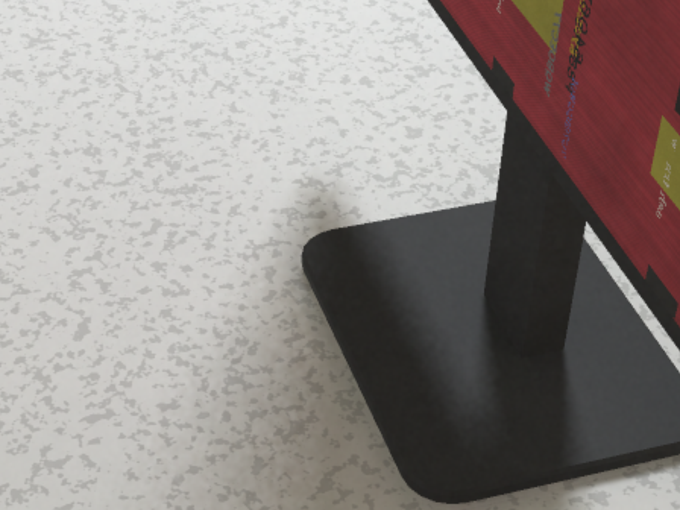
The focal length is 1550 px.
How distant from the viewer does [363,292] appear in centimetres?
89.3

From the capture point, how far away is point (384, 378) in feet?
2.751

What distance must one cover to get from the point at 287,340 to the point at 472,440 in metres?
0.128

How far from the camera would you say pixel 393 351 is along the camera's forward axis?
855 millimetres

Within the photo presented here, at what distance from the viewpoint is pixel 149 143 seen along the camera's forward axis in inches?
39.93

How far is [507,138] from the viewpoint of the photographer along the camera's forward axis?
82.0 cm

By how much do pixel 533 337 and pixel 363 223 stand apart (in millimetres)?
145

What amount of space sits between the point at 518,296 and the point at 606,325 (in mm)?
65

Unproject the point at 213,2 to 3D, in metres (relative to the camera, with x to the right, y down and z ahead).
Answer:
(-0.094, -0.188, 1.156)

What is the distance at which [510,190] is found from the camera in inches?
32.61

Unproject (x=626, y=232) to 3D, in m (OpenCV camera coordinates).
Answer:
(0.125, -0.010, 0.683)

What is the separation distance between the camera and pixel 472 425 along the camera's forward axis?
2.670 feet

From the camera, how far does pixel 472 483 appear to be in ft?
2.568

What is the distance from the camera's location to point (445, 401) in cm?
82.7

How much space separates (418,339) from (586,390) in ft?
0.315

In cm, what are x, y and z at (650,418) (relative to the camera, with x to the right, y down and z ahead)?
(16.3, 8.6, 82.3)
